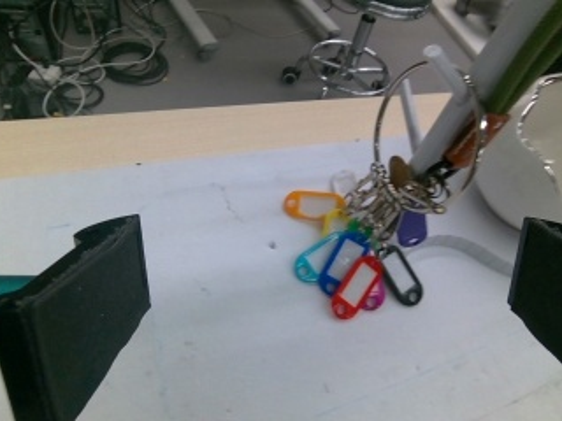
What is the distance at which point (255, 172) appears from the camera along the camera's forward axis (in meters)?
0.318

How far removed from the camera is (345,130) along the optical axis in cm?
39.5

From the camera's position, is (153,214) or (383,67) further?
(383,67)

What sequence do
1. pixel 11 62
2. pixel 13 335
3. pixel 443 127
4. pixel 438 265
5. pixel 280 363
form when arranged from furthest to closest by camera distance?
1. pixel 11 62
2. pixel 438 265
3. pixel 280 363
4. pixel 443 127
5. pixel 13 335

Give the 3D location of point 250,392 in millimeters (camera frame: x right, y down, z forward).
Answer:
(-18, 105, 220)

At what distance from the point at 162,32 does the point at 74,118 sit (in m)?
1.348

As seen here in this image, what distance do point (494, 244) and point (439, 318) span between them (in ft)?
0.275

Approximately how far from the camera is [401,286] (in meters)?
0.272

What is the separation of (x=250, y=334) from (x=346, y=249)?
0.086 m

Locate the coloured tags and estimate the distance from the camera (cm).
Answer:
(353, 271), 26.0 cm

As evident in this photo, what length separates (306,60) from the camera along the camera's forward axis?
5.074ft

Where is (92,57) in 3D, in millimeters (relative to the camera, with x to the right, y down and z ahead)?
(-629, -513, 1279)

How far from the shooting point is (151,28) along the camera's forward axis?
1496 millimetres

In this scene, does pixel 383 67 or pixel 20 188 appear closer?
pixel 20 188

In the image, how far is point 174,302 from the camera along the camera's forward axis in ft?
0.793

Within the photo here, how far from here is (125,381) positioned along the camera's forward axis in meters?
0.211

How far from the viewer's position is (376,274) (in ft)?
0.863

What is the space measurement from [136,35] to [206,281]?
143.8 centimetres
